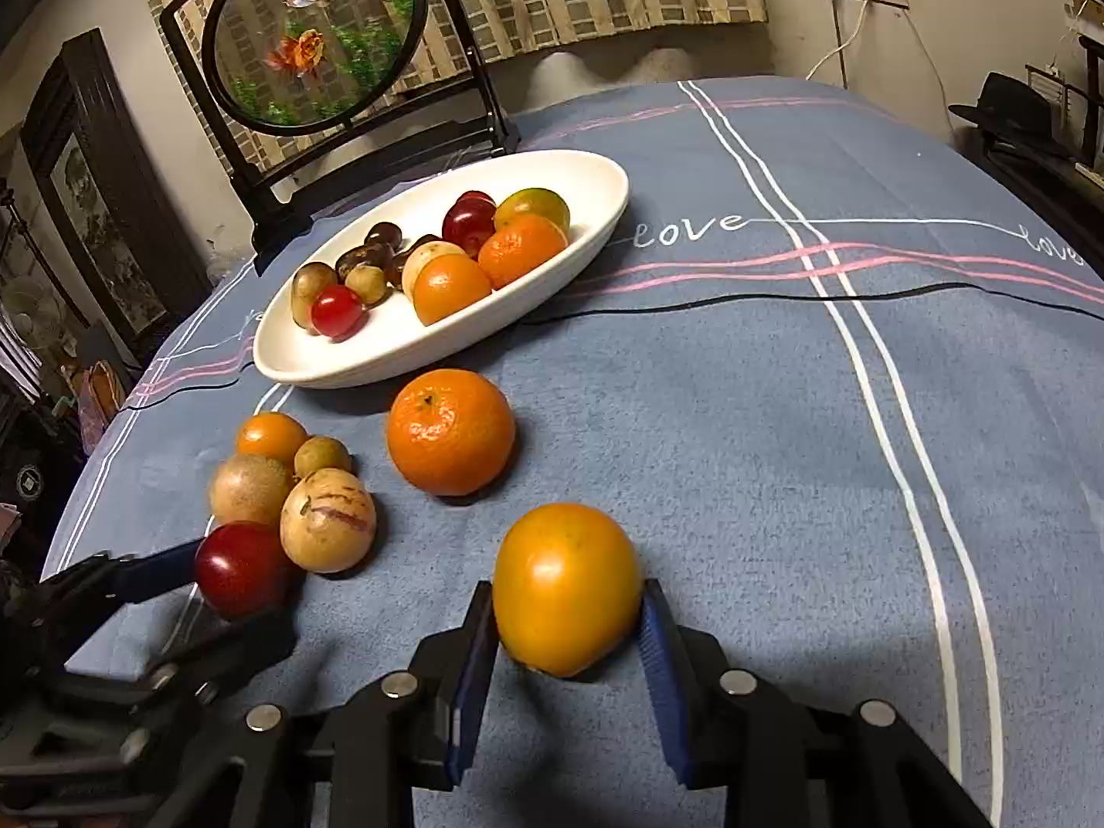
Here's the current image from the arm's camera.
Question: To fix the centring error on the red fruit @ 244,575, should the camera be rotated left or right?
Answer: left

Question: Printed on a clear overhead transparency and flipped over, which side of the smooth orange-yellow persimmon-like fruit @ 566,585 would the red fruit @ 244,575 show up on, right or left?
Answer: right

